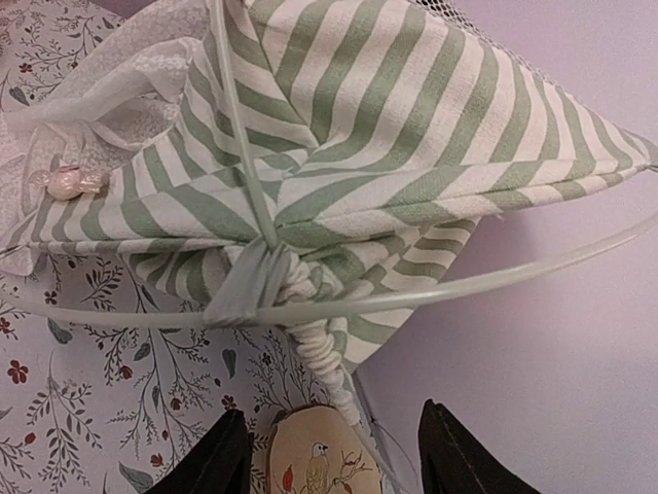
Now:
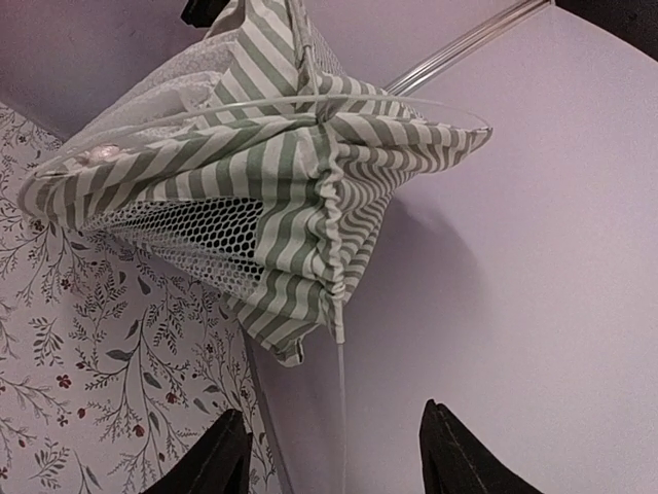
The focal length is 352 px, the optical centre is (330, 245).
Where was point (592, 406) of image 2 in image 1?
[623, 224]
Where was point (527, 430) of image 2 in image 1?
[567, 244]
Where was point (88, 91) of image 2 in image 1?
out of view
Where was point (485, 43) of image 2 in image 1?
out of view
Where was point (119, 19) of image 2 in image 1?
out of view
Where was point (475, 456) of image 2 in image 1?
on the gripper
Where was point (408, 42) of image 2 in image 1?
out of view
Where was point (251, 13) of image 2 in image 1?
moved
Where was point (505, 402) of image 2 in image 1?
[544, 216]
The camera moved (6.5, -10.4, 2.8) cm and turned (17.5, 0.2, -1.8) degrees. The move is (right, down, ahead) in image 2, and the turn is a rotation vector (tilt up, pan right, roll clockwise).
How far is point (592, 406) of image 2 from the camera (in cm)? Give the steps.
Same point in image 1: (623, 224)
Lens distortion: too large to triangulate
Estimated depth ≈ 31.5 cm
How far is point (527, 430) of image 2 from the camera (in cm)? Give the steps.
Same point in image 1: (567, 244)
Lens distortion: too large to triangulate
Estimated depth ≈ 34.9 cm
